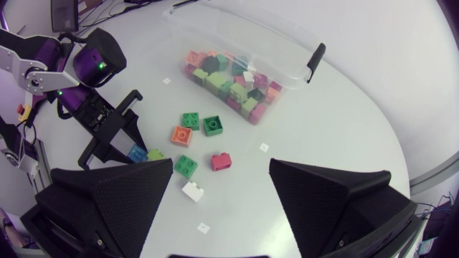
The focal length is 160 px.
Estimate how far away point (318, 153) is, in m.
0.324
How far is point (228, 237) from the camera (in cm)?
23.2
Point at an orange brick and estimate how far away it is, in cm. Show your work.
Position in the image: (181, 139)
Endpoints: (179, 144), (183, 127)
Apparent size = sqrt((183 - 179)^2 + (144 - 127)^2) = 17 px
Physical size ≈ 3.3 cm
Distance from the camera = focal length * physical size / apparent size = 160 * 3.3 / 17 = 31.1 cm
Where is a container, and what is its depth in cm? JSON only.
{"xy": [251, 53], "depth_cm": 19.1}
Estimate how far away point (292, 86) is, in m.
0.183
